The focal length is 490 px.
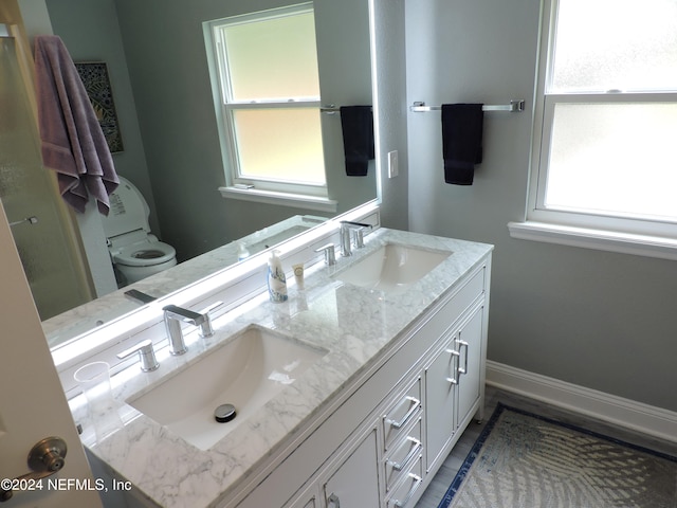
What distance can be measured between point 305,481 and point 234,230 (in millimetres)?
831

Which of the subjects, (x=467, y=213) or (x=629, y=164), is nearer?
(x=629, y=164)

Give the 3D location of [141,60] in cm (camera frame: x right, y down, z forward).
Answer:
(-53, -52, 131)

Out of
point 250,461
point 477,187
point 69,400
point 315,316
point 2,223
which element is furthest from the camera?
point 477,187

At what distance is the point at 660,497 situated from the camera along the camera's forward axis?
185 centimetres

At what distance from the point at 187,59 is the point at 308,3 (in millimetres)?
573

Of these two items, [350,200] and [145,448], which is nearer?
[145,448]

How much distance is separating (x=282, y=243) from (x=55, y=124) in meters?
0.90

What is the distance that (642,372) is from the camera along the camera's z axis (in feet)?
6.96

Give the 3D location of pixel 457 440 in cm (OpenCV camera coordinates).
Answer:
(52, 81, 211)

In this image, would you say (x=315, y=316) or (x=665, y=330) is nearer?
(x=315, y=316)

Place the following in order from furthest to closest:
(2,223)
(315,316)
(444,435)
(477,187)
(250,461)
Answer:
(477,187), (444,435), (315,316), (250,461), (2,223)

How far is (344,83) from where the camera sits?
6.59ft

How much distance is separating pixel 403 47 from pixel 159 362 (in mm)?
1785

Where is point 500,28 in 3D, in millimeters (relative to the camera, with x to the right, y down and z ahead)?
(679, -945, 2033)

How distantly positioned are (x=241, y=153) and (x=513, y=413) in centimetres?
175

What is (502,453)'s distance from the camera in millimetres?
2100

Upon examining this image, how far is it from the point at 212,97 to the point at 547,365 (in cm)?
194

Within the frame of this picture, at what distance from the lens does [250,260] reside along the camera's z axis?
1695 mm

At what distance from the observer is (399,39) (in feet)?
7.39

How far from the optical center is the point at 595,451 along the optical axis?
209 cm

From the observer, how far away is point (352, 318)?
4.95 ft

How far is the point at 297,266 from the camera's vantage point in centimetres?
174
